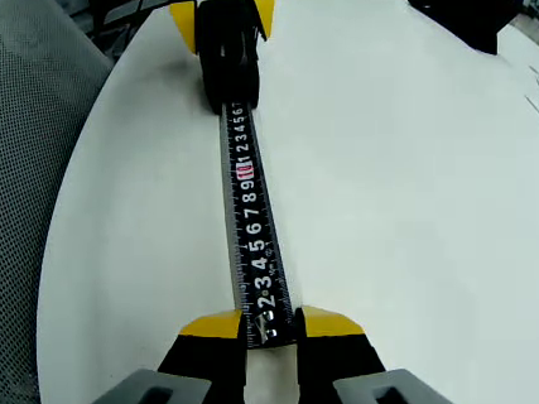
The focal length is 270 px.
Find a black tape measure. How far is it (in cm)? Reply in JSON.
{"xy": [263, 297], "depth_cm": 12.1}
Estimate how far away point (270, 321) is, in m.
0.113
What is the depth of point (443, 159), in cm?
17.4
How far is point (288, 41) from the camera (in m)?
0.291
